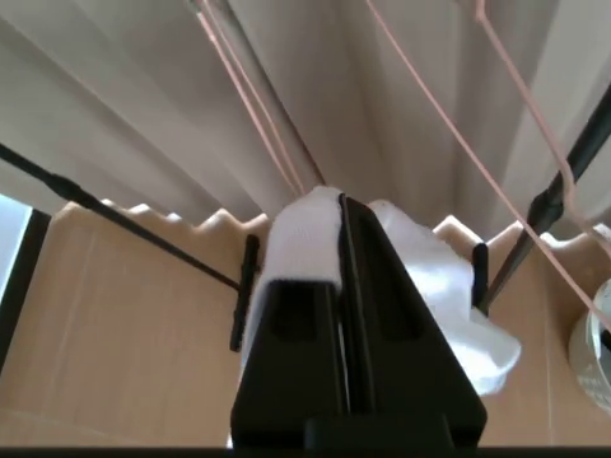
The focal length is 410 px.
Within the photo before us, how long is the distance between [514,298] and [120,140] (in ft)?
3.828

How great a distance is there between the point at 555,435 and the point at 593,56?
95.9 cm

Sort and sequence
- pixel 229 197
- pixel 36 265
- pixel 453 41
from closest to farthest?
pixel 453 41
pixel 229 197
pixel 36 265

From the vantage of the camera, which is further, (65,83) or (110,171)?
(110,171)

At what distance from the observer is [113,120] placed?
0.906 m

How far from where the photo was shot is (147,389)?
1.435 metres

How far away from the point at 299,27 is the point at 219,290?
1089 millimetres

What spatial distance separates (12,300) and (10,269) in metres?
0.134

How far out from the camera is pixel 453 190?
107.4 centimetres

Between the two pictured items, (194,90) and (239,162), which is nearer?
(194,90)

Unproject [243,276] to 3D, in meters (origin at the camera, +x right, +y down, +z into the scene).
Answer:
(-0.218, 0.169, 1.455)

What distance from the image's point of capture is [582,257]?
120.0 cm

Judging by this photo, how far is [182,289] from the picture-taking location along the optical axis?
1.544 m

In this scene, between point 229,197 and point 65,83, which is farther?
point 229,197

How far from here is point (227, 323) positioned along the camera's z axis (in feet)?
4.729

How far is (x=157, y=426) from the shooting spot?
4.513ft

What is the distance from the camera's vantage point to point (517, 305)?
3.936 ft

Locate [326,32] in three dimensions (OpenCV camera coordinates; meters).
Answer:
(0.030, -0.284, 0.592)

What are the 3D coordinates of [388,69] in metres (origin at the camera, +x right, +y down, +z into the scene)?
(0.129, -0.247, 0.636)

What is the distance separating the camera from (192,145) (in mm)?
939

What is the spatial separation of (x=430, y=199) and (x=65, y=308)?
1.492 m

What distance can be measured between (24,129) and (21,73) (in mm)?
241

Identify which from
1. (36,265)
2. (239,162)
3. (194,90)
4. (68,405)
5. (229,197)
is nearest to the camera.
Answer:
(194,90)
